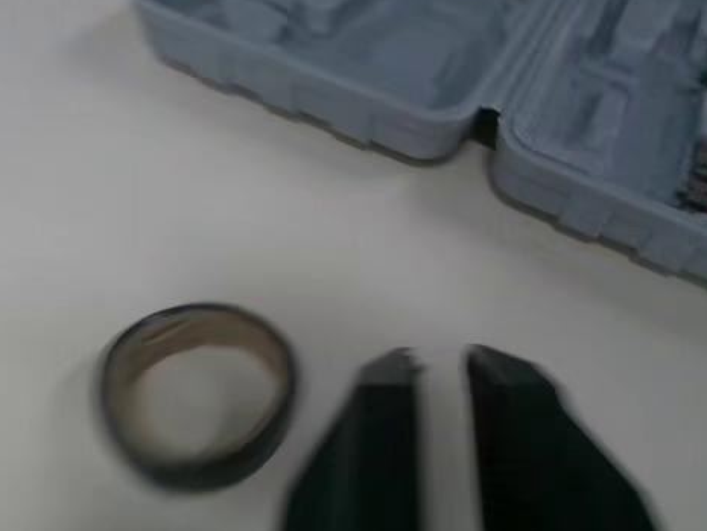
the small tape roll width across (cm) = 4.1
depth of the small tape roll (cm) = 14.1
